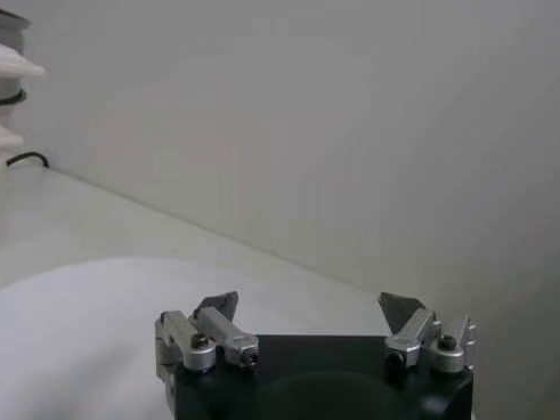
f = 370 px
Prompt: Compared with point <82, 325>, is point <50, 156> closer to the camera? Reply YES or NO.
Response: NO

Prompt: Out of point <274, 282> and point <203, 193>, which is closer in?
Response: point <274, 282>

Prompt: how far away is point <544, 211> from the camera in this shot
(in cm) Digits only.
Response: 48.8

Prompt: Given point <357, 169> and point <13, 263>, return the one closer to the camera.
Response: point <13, 263>

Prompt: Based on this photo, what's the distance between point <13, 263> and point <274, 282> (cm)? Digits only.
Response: 28.8

